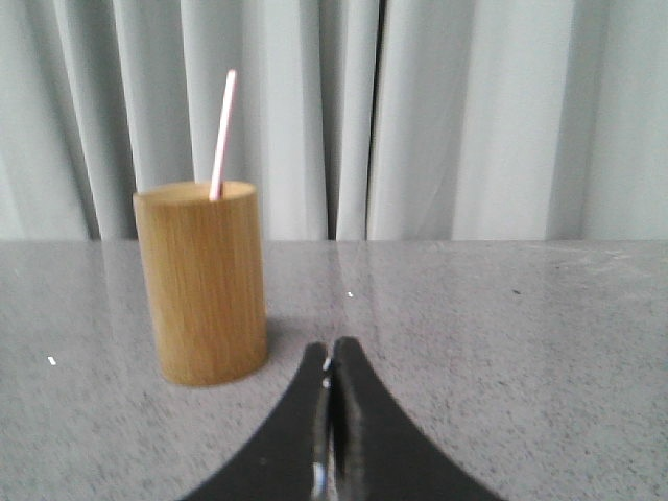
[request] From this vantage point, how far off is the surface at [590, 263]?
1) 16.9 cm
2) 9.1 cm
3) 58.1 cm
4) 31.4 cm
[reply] 3
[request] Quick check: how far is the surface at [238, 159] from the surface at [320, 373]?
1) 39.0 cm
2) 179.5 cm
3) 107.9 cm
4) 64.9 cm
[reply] 4
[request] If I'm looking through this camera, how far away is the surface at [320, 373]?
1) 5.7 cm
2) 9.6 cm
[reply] 2
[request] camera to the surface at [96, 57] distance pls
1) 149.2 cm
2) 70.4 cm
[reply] 2
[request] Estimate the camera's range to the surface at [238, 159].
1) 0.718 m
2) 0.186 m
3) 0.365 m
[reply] 1
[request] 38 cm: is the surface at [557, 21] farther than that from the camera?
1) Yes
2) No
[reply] 1
